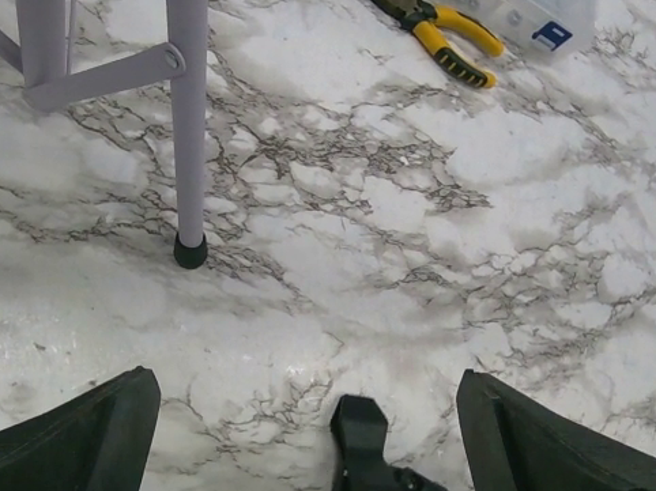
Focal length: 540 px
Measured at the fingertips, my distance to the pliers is 40 cm.
